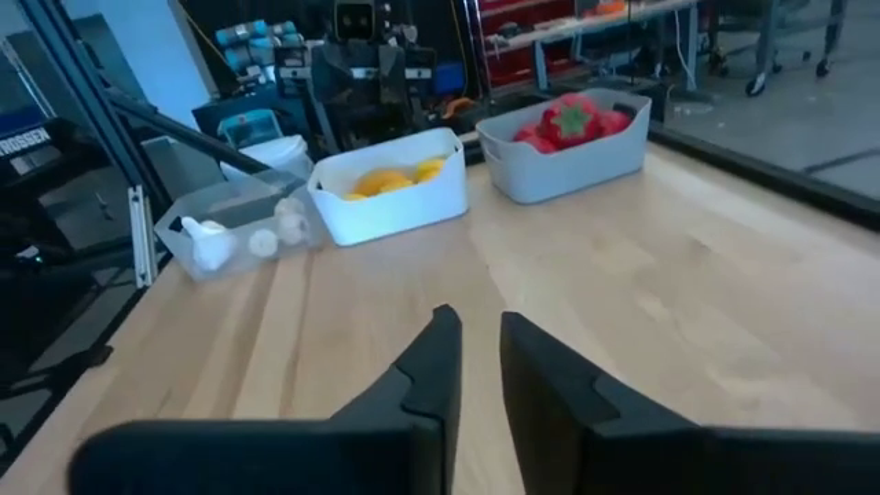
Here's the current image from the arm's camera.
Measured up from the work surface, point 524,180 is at three centimetres.
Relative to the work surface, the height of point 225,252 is three centimetres.
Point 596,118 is eight centimetres above the work surface.
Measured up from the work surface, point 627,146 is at four centimetres.
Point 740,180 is zero centimetres above the work surface.
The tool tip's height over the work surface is seventeen centimetres.
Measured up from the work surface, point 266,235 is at three centimetres.
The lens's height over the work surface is twenty-four centimetres.
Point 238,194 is six centimetres above the work surface.
